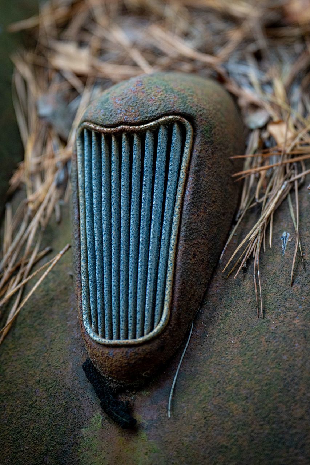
1. how far away is the spot at pixel (141, 234) from the camera in this shot
approximately 31.6 centimetres
2. In the actual world, the vertical metal slat at (155, 231) is how far from the weathered vehicle part at (149, 214)?
approximately 1.0 centimetres
3. Depth to the weathered vehicle part, please.
approximately 31.9 centimetres
4. What depth would a depth sensor at the camera report for the black rubber piece?
approximately 30.4 centimetres
5. If I'm looking through this camera, how far away is the grille frame?
approximately 31.4 centimetres
